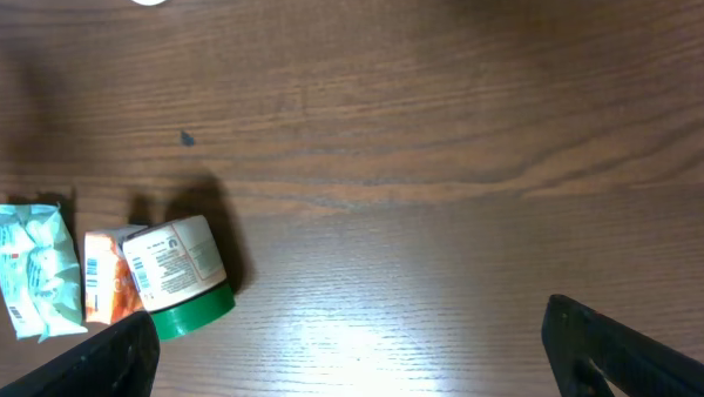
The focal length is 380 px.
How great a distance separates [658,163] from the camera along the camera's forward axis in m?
0.289

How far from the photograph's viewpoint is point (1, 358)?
37.8 centimetres

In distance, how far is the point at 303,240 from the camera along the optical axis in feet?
1.077

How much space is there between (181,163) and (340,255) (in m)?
0.166

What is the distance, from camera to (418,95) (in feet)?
1.012

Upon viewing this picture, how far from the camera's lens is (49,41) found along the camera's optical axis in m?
0.349

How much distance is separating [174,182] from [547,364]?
1.157 ft

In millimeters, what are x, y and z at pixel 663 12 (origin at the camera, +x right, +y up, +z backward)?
(228, 136, -283)

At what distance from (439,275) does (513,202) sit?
0.083 meters

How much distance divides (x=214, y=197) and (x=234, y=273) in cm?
7.0

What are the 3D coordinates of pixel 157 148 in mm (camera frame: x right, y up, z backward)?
(-178, 46, -341)

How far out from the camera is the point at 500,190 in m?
0.305

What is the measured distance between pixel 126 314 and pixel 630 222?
406 mm

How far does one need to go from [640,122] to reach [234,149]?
1.058 feet

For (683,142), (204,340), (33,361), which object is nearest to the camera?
(683,142)

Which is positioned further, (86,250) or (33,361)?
(33,361)

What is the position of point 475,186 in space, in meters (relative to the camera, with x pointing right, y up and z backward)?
(0.099, 0.010, -0.307)

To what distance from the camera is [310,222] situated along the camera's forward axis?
12.86 inches

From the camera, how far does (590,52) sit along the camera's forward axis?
29.1cm

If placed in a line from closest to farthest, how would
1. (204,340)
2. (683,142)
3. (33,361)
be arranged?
1. (683,142)
2. (204,340)
3. (33,361)

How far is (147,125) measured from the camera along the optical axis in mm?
341

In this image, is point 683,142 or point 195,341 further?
point 195,341

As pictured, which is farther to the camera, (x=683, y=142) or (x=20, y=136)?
(x=20, y=136)
